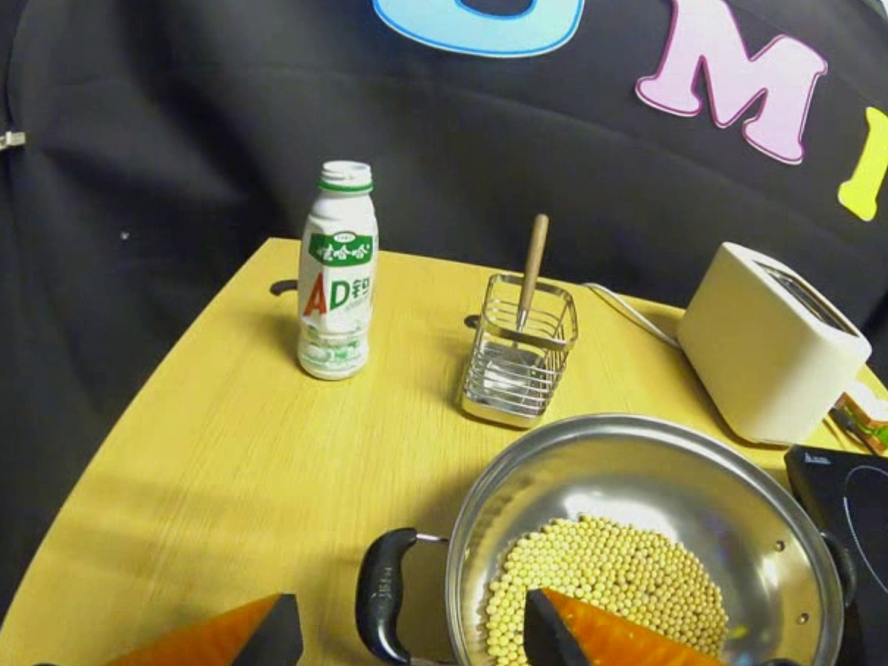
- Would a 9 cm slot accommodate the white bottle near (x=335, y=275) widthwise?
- Yes.
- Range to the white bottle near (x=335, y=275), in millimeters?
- It's 343 mm away.
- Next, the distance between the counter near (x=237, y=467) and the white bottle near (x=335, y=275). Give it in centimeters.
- About 17.7 cm, straight-line.
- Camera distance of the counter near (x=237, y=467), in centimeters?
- That's 31.4 cm.
